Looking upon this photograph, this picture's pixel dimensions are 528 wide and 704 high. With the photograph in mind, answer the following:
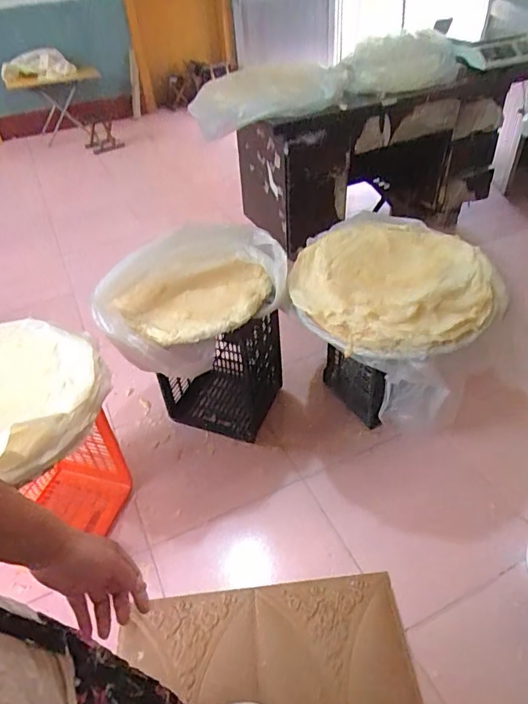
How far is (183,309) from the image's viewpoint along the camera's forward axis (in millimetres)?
1379

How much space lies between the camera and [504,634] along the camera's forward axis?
4.017ft

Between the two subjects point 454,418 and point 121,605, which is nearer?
point 121,605

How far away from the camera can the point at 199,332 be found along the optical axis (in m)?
1.257

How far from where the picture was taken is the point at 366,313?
1219 millimetres

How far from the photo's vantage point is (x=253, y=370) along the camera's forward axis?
1.765 meters

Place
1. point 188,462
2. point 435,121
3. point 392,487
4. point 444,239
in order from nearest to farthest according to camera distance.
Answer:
1. point 444,239
2. point 188,462
3. point 392,487
4. point 435,121

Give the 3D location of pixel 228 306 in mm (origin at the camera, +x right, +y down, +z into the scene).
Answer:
(-98, -125, 1329)

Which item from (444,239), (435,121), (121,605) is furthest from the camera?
(435,121)

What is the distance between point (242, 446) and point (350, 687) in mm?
754

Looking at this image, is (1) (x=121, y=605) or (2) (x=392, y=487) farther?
(2) (x=392, y=487)

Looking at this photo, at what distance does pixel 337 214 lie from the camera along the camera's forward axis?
237.1 centimetres

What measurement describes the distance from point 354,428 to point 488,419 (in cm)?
49.2

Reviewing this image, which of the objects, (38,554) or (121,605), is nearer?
(38,554)

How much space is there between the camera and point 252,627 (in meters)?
1.227

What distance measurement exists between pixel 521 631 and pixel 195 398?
1.192m

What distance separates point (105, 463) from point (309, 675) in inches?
32.16

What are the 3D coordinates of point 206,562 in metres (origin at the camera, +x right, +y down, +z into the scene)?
(-0.164, 0.596, 1.360)

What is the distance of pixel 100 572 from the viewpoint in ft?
1.777

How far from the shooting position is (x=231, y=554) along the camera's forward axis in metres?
1.392

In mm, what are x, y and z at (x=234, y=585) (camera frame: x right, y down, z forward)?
(-81, 650, 1337)

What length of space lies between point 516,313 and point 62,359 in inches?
59.40

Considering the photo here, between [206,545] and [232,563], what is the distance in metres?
0.091
